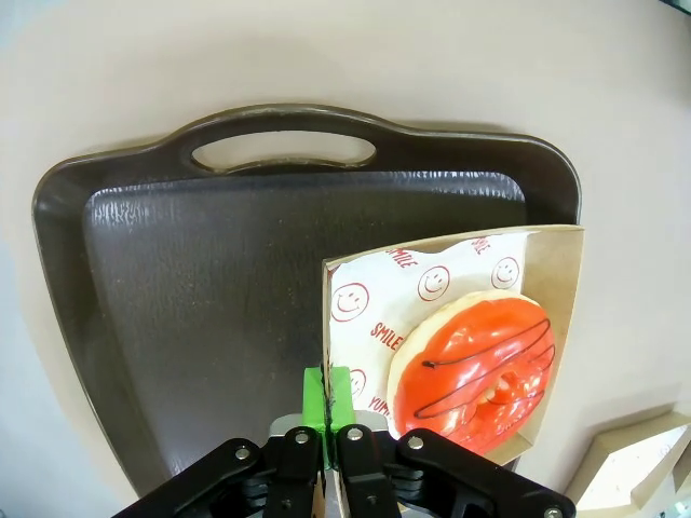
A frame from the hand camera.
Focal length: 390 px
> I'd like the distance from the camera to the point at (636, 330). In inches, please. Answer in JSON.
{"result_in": 9.1}
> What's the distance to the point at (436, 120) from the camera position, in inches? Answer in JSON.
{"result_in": 7.2}
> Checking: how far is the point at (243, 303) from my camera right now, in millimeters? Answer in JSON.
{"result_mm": 213}
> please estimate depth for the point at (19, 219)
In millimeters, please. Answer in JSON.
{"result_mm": 196}
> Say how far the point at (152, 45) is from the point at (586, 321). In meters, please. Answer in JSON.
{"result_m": 0.311}
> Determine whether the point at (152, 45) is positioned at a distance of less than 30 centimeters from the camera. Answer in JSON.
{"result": true}
